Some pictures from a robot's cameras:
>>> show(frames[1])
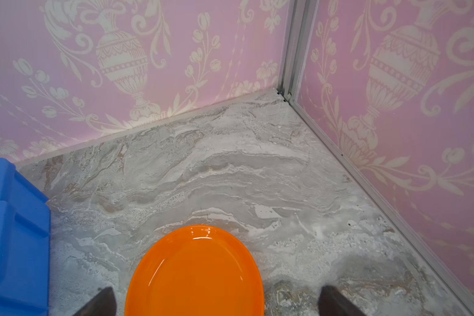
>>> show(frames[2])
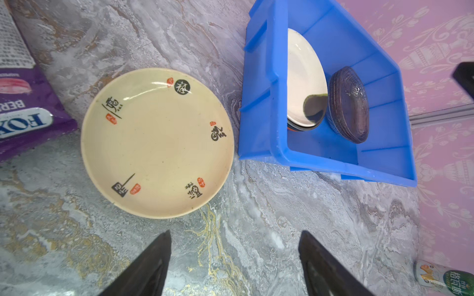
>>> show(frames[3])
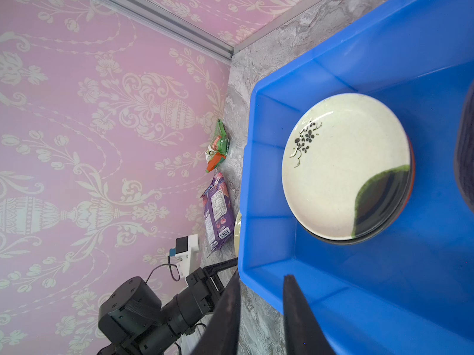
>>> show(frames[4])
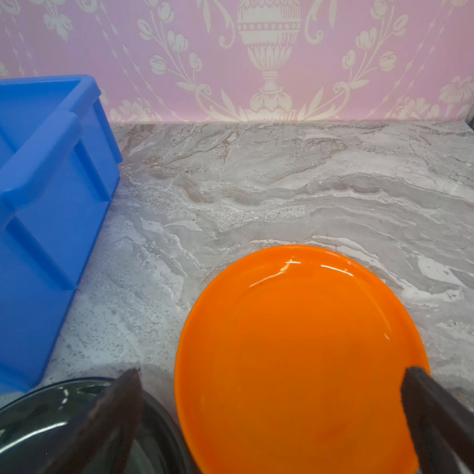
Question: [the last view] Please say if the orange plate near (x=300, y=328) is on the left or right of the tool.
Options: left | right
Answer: right

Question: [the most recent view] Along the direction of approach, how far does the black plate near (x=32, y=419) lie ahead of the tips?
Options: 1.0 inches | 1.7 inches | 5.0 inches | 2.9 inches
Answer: 1.0 inches

